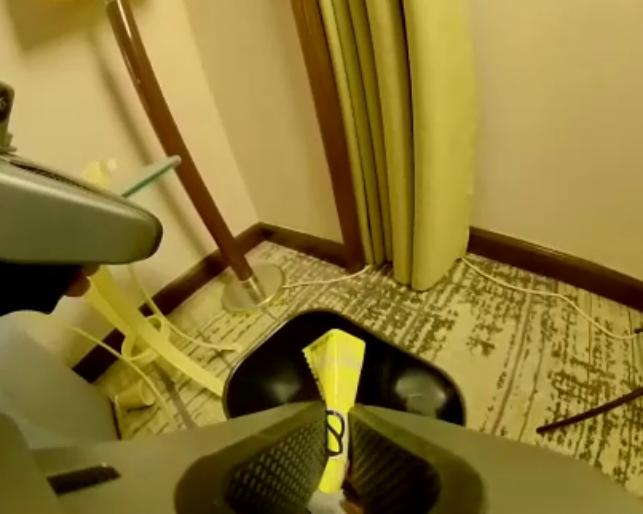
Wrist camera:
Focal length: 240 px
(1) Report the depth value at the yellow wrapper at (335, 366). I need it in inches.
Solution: 4.1 in
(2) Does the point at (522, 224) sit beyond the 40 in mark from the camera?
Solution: nope
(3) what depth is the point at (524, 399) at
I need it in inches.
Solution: 15.2 in
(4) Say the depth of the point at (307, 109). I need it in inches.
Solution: 25.0 in
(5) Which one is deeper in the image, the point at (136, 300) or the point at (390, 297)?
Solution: the point at (136, 300)
